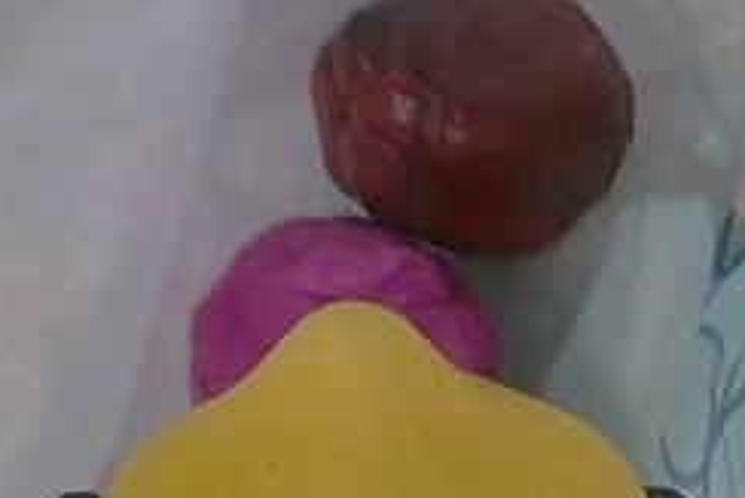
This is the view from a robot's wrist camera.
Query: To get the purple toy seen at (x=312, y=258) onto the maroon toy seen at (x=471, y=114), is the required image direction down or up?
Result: Up.
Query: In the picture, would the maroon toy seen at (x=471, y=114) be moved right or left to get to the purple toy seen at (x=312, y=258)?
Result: Left.
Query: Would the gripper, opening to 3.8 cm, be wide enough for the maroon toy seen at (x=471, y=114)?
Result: No.
